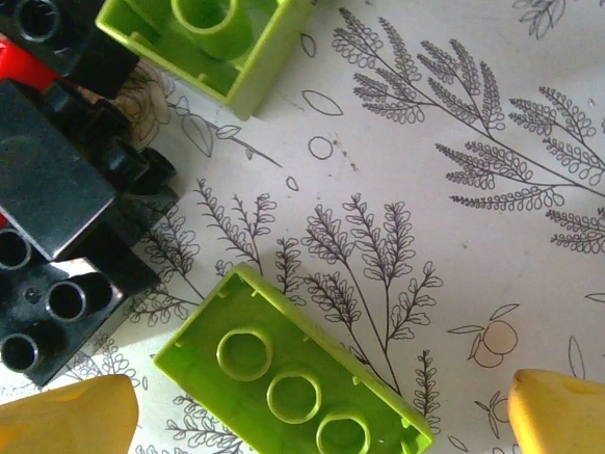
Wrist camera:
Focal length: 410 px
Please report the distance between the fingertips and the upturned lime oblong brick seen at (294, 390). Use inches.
I'd put it at 0.6 in.
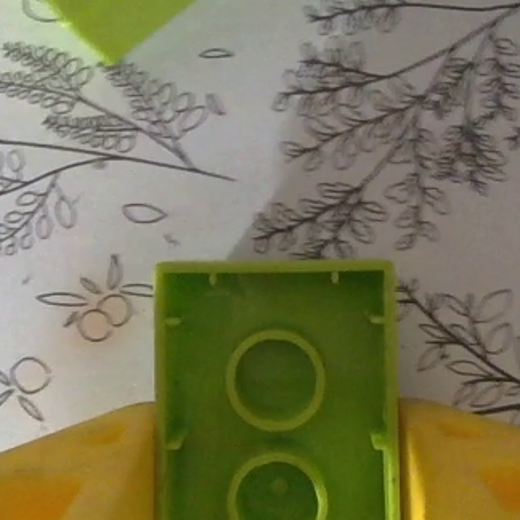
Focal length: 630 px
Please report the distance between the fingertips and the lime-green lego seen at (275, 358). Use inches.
I'd put it at 0.6 in.
